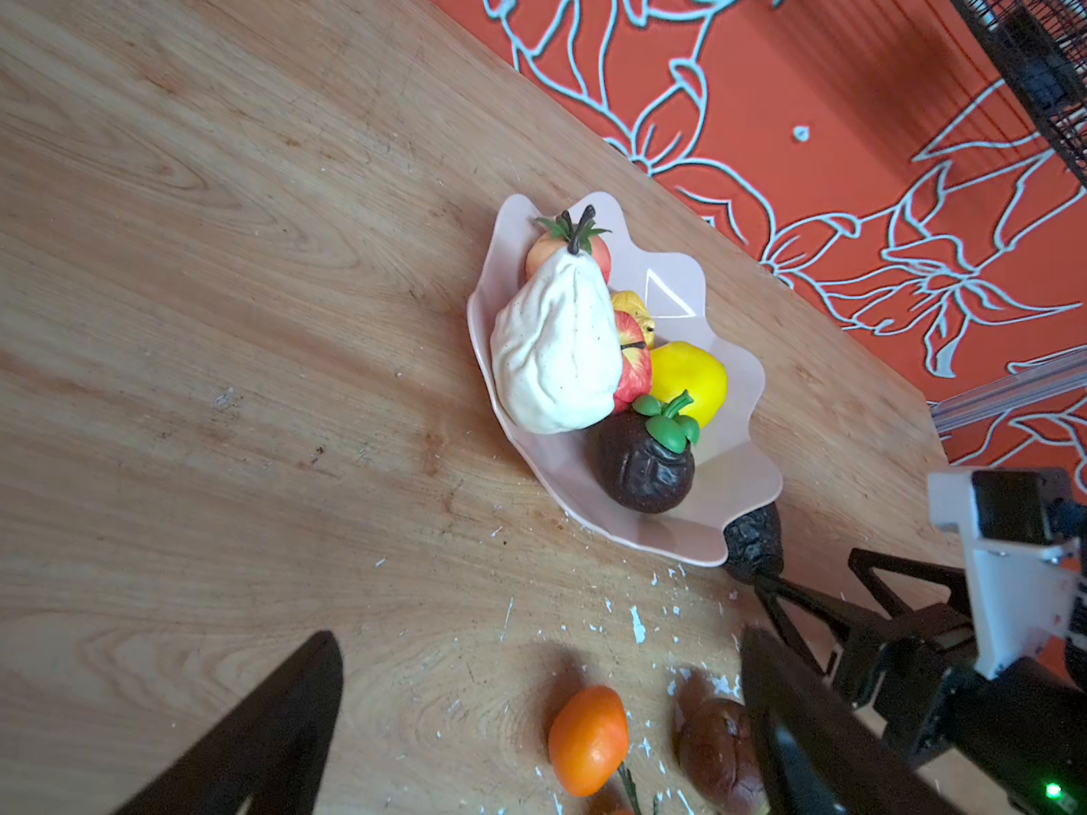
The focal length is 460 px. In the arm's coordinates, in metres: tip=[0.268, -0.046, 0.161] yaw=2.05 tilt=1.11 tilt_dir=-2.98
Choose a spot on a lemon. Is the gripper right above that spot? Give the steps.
Lemon: at (688, 369)
Where the gripper would land: (360, 674)
Offset right in the picture: about 0.168 m
Offset up in the picture: about 0.170 m
Picture right, in the arm's axes = (cos(yaw), sin(yaw)) = (cos(2.05), sin(2.05)) = (-0.461, 0.887)
Picture up, in the arm's axes = (-sin(yaw), cos(yaw)) = (-0.887, -0.461)
Move = offset right * picture right + offset up * picture up = 0.168 * (-0.461, 0.887) + 0.170 * (-0.887, -0.461) = (-0.228, 0.071) m
Target = tip + move = (0.268, -0.046) + (-0.228, 0.071) = (0.040, 0.025) m
Length of the move = sqrt((-0.228)^2 + 0.071^2) = 0.239 m
Lined up (within 0.02 m)? 0.239 >= 0.02, so no
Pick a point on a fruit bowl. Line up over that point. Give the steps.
Fruit bowl: at (738, 479)
Where the gripper would land: (360, 674)
Offset right in the picture: about 0.222 m
Offset up in the picture: about 0.111 m
Picture right, in the arm's axes = (cos(yaw), sin(yaw)) = (cos(2.05), sin(2.05)) = (-0.461, 0.887)
Picture up, in the arm's axes = (-sin(yaw), cos(yaw)) = (-0.887, -0.461)
Move = offset right * picture right + offset up * picture up = 0.222 * (-0.461, 0.887) + 0.111 * (-0.887, -0.461) = (-0.201, 0.146) m
Target = tip + move = (0.268, -0.046) + (-0.201, 0.146) = (0.067, 0.100) m
Length of the move = sqrt((-0.201)^2 + 0.146^2) = 0.248 m
Lined up before moving (within 0.02 m)? 0.248 >= 0.02, so no
